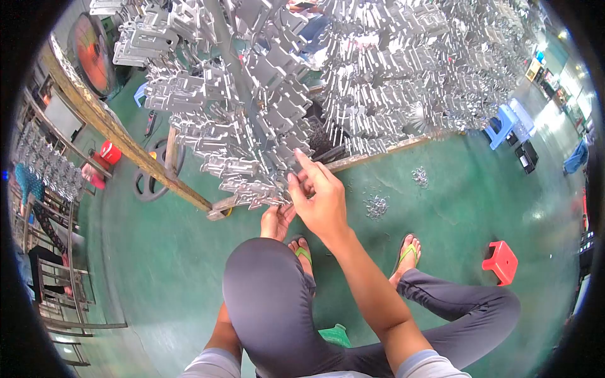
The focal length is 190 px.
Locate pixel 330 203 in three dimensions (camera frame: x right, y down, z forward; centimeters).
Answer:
(3.7, 2.4, 28.8)

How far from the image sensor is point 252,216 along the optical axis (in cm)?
83.8

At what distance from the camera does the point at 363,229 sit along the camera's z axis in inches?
30.17

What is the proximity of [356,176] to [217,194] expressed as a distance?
71.7 centimetres

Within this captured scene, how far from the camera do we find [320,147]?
0.92 meters

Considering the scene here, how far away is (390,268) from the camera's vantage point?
69.2 cm

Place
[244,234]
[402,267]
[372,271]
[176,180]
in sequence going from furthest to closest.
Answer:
[244,234] → [402,267] → [176,180] → [372,271]

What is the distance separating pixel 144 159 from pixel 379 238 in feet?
2.77

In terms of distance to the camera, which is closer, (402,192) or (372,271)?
(372,271)

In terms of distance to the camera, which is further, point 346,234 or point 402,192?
point 402,192

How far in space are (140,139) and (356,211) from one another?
5.246 ft

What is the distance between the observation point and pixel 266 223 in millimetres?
496

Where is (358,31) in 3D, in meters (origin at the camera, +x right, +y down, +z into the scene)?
(0.130, -0.385, 0.349)

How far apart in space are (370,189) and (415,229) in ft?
0.91

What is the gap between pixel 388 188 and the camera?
0.84 meters

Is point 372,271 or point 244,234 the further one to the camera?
point 244,234

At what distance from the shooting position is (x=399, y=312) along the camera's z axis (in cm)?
27.6

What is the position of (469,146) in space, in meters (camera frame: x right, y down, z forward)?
(1.085, -0.267, 0.921)

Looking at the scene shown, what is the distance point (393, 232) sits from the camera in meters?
0.75

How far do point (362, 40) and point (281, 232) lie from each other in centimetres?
56.7

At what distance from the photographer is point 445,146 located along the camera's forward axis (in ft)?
3.01

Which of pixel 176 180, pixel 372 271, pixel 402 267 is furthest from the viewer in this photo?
pixel 402 267

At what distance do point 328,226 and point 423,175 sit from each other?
79.4cm
